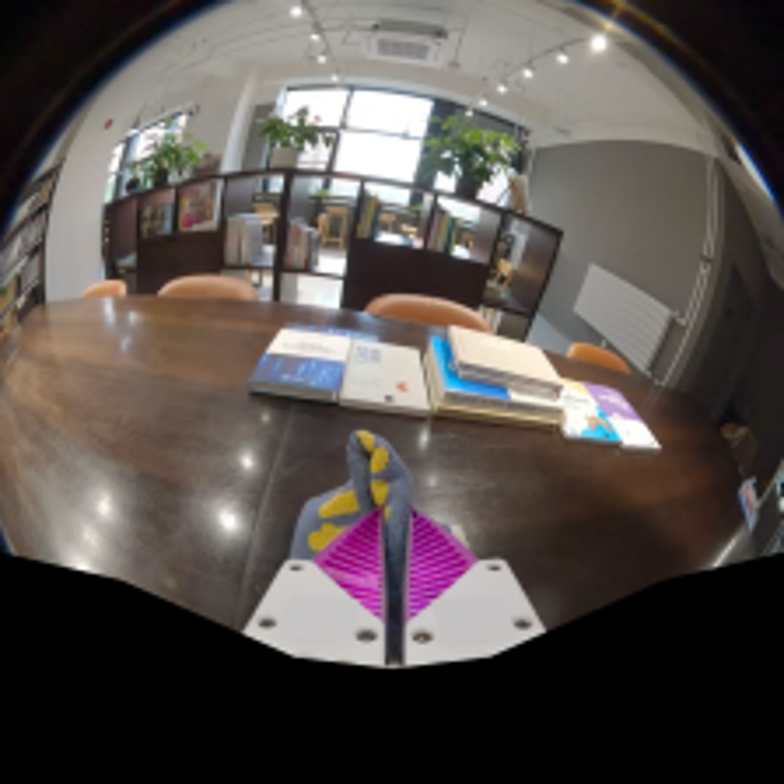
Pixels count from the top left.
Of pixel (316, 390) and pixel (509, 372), pixel (509, 372) is higher.
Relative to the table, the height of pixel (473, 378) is 5.9 centimetres.
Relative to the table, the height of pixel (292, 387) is 2.4 centimetres.
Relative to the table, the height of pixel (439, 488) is 0.0 centimetres.
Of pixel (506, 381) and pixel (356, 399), pixel (356, 399) is lower.
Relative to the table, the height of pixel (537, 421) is 1.9 centimetres.
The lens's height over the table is 32.1 centimetres.
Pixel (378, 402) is 1.9 centimetres above the table.
